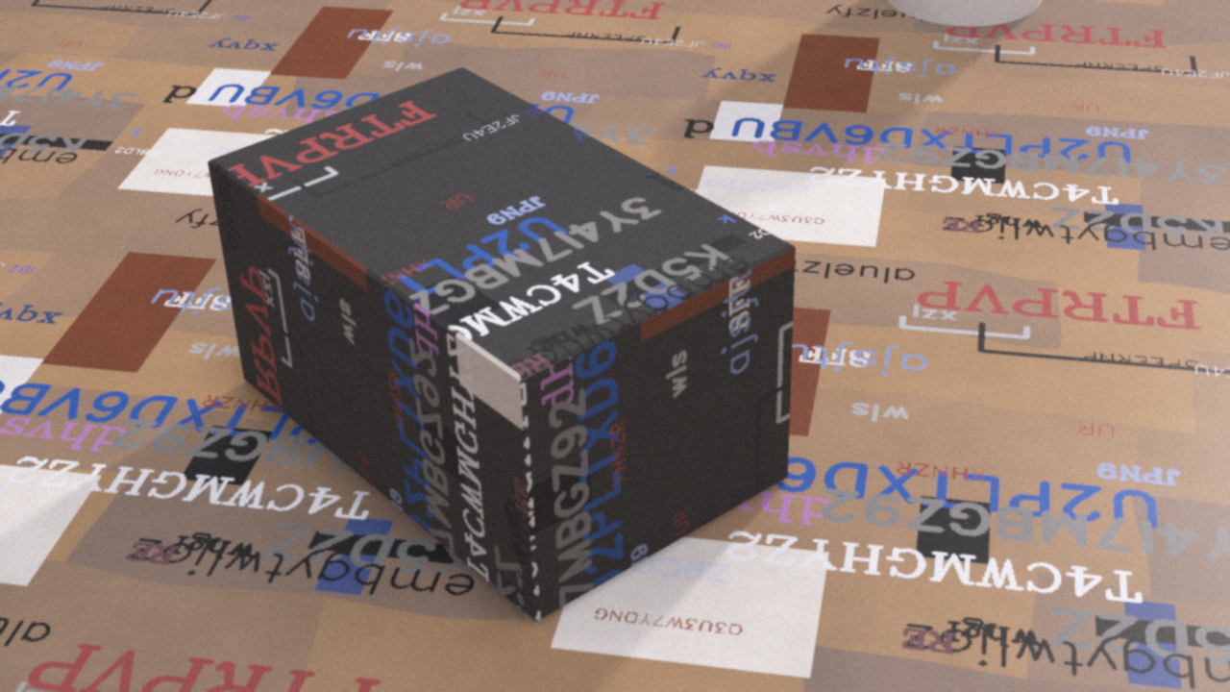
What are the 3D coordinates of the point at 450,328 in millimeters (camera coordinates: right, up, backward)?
(-36, 4, -401)

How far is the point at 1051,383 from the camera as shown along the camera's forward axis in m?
0.50

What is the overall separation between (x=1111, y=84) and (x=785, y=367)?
25.8cm

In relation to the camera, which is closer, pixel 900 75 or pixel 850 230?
pixel 850 230

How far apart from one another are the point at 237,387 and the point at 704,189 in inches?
6.61

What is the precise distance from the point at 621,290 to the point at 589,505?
0.05m

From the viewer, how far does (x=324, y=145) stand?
472mm

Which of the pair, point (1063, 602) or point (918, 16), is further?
point (918, 16)

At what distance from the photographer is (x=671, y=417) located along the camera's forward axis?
1.387 ft

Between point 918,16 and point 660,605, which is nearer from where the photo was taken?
point 660,605

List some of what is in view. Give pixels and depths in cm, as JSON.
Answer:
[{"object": "box", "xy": [510, 329], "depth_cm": 39.9}]

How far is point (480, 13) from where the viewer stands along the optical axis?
0.71 metres

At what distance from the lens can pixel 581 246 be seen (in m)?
0.43

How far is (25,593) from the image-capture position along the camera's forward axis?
436 mm

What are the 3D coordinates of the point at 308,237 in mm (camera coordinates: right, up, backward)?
(-73, 26, -438)

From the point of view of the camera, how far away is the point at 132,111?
0.65m

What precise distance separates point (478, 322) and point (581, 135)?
0.09 meters

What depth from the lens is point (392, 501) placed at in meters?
0.46
